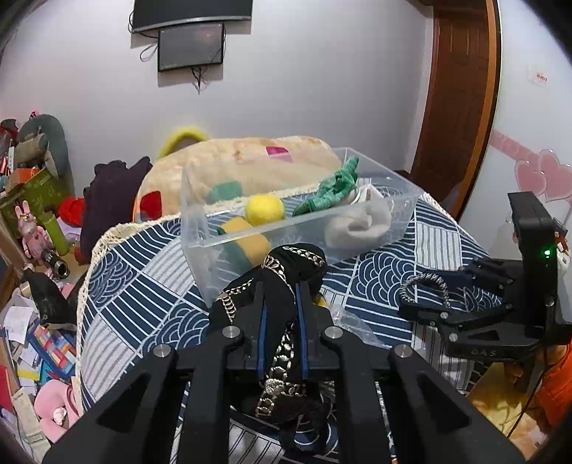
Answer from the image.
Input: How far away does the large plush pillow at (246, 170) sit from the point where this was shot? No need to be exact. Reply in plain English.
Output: The distance from the camera to the large plush pillow at (246, 170) comes out to 301 mm.
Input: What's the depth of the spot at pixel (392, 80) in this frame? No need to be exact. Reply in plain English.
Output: In camera coordinates, the spot at pixel (392, 80) has a depth of 1507 mm.
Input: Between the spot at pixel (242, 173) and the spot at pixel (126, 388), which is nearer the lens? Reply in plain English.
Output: Of the two, the spot at pixel (126, 388) and the spot at pixel (242, 173), the one nearest the camera is the spot at pixel (126, 388).
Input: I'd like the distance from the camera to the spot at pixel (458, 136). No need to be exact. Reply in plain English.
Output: Along the camera's viewing axis, the spot at pixel (458, 136) is 1443 mm out.
